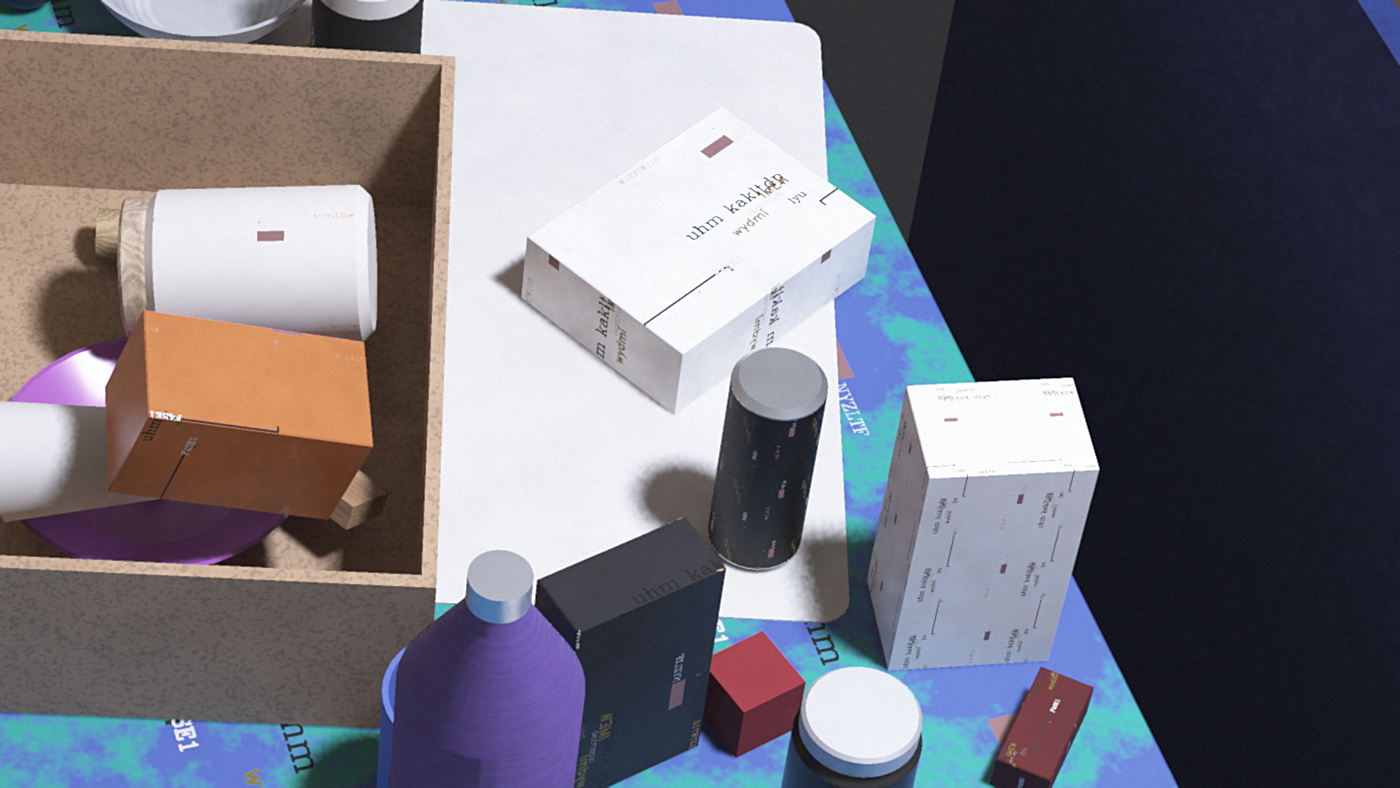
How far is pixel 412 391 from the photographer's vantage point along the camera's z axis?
85.67 inches

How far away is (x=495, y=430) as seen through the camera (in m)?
2.166

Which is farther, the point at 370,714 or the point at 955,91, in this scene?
the point at 955,91

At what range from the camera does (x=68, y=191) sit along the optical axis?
225.8 centimetres

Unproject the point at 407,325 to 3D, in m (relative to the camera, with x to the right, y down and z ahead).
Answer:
(-0.171, -0.040, 2.211)

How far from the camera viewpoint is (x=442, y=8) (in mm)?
2404

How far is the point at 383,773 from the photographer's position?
76.12 inches

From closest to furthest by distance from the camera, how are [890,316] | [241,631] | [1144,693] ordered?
[241,631] < [890,316] < [1144,693]

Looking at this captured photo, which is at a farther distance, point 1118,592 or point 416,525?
point 1118,592

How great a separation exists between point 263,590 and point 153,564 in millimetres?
57

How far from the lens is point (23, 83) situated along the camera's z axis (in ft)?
7.208

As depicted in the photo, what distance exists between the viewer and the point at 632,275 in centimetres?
218.6

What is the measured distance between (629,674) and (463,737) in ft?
0.754

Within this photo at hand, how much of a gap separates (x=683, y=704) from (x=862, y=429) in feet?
0.893

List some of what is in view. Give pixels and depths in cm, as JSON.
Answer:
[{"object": "box", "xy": [237, 416], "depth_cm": 194.3}, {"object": "jar", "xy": [855, 733], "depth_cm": 185.8}]

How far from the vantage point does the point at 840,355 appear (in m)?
2.234

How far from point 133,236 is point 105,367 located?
0.295 ft

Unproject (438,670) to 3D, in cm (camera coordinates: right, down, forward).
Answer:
(-11.9, 12.6, 171.8)
